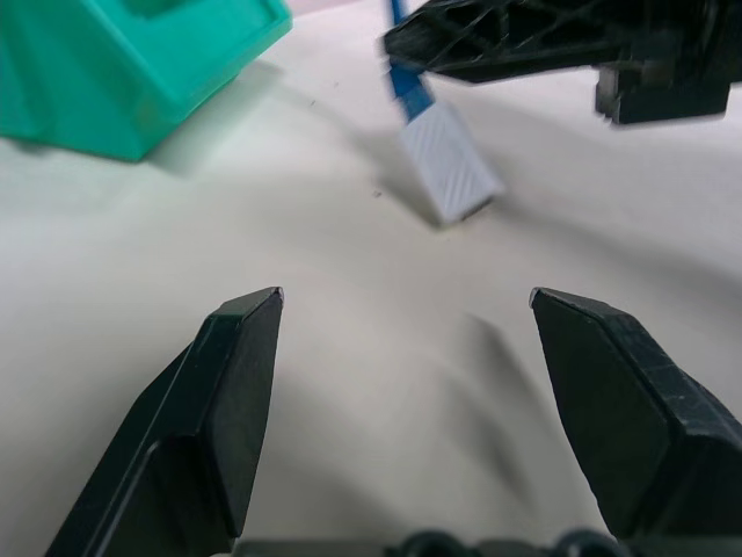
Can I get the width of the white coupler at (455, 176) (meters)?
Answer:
0.019 m
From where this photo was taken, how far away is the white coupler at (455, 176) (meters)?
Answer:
0.149 m
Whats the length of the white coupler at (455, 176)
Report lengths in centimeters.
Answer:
3.6 cm
